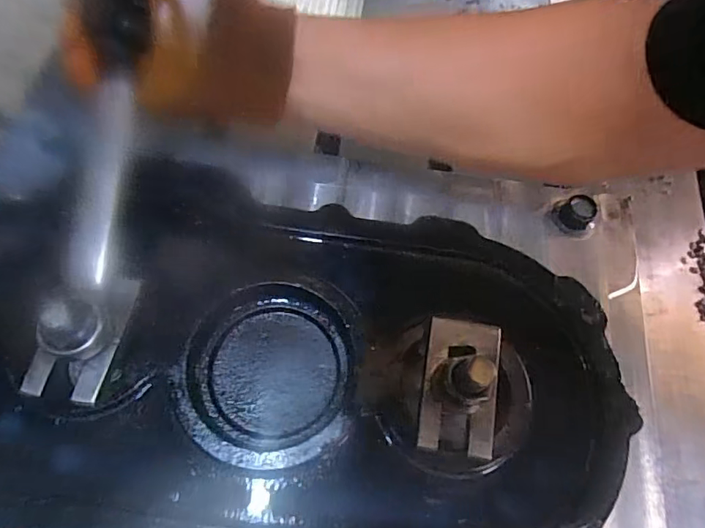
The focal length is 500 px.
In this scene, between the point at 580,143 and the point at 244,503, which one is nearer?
the point at 244,503

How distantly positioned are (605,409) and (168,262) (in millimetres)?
267

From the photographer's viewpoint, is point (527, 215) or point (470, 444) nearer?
point (470, 444)

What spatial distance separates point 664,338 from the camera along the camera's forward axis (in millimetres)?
385

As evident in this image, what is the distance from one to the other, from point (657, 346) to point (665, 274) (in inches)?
2.40

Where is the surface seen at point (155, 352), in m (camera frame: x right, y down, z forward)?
(-0.112, 0.050, 0.284)

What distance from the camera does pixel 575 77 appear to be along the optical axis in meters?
0.267

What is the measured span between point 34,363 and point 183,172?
0.131 m

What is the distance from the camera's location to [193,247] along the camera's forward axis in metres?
0.302

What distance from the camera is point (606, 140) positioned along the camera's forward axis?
0.281 m

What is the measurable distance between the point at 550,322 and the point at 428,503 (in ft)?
0.425

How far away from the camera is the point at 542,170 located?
300 mm

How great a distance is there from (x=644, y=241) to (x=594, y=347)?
171 millimetres

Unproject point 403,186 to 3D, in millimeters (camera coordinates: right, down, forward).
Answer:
(39, -61, 389)

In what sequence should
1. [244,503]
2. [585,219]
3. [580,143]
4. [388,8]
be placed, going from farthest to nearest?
[388,8], [585,219], [580,143], [244,503]

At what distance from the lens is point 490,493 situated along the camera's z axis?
0.878 ft

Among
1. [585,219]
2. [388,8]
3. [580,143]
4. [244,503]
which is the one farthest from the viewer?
[388,8]

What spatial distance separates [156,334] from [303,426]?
10.1cm

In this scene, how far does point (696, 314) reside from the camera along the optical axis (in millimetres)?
387

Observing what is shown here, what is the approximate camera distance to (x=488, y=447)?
0.260 metres

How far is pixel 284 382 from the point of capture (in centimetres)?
30.6

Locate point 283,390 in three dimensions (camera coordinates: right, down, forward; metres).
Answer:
(-0.042, 0.077, 0.303)

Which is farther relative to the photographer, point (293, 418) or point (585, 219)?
point (585, 219)
